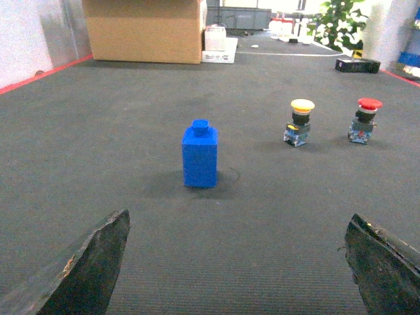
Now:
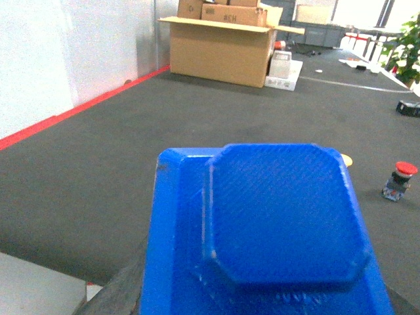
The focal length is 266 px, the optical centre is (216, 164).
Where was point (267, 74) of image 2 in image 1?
[203, 48]
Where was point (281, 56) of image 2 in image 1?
[214, 29]
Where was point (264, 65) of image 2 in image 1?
[198, 37]
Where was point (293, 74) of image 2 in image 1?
[230, 47]
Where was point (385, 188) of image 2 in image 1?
[351, 131]
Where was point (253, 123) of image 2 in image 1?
[195, 94]
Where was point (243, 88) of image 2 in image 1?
[179, 66]
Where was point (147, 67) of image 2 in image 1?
[63, 56]
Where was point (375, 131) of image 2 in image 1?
[323, 87]
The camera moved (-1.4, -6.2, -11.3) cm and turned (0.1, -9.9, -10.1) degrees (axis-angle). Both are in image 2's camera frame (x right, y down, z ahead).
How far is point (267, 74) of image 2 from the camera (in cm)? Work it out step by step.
In image 1: (203, 48)
Lens distortion: small
With the camera's turn undone = (203, 48) rotated by (-0.1, 9.9, 10.1) degrees = (270, 51)
Parallax in y = 51 - 74 = -23 px
Pixels from centre = 51 - 164 = -113 px
Depth = (focal length × move down - pixels from centre × move ahead) / parallax = (266 × (-6.2) - (-113) × (-11.3)) / (-23) = (-1649.2 - 1276.9) / (-23) = -2926.1 / (-23) = 127.2 cm
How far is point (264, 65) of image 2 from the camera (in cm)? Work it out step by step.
In image 1: (198, 37)
Lens distortion: small
With the camera's turn undone = (198, 37) rotated by (-0.1, 9.9, 10.1) degrees = (267, 39)
Parallax in y = 39 - 65 = -26 px
Pixels from centre = 39 - 164 = -125 px
Depth = (focal length × move down - pixels from centre × move ahead) / parallax = (266 × (-6.2) - (-125) × (-11.3)) / (-26) = (-1649.2 - 1412.5) / (-26) = -3061.7 / (-26) = 117.8 cm
